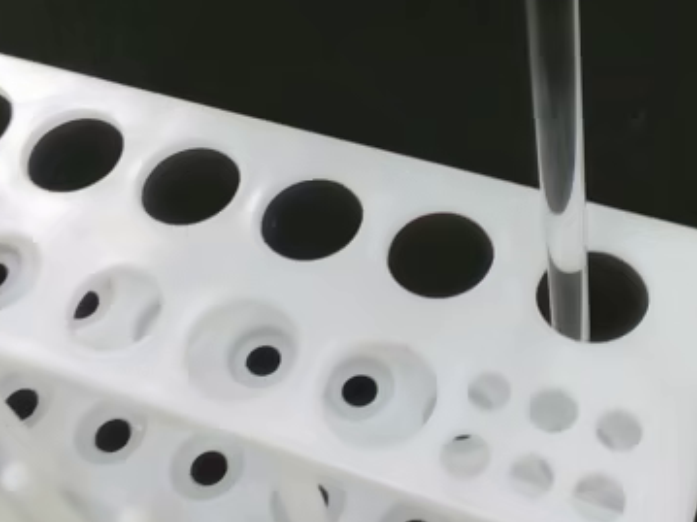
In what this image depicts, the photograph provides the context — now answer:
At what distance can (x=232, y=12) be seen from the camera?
403mm

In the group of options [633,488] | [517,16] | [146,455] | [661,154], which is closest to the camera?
[633,488]

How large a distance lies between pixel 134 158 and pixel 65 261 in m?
0.028

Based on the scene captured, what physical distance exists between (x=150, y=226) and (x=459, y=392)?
0.076m

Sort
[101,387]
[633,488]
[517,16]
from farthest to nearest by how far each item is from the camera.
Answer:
1. [517,16]
2. [101,387]
3. [633,488]

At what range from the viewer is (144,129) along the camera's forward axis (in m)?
0.265

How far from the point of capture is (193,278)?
0.795ft

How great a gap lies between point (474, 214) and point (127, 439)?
13.0 cm

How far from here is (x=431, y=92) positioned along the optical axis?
14.72 inches

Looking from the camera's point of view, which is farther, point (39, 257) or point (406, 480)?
point (39, 257)

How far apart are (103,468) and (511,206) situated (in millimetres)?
136

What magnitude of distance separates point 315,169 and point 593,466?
87mm

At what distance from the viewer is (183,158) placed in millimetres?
264

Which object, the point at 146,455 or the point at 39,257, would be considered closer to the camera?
the point at 39,257

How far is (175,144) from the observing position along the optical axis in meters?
0.262

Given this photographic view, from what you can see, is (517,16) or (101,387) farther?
(517,16)

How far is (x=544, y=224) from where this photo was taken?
0.719ft

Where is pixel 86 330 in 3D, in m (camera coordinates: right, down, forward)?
(-0.054, 0.014, 0.249)

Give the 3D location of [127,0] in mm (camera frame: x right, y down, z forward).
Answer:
(-76, -90, 411)

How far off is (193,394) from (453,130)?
164mm

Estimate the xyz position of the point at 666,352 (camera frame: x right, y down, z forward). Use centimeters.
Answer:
(6.0, 1.7, 22.0)

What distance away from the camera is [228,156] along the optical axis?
259 millimetres

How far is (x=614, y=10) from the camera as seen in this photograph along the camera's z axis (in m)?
0.382
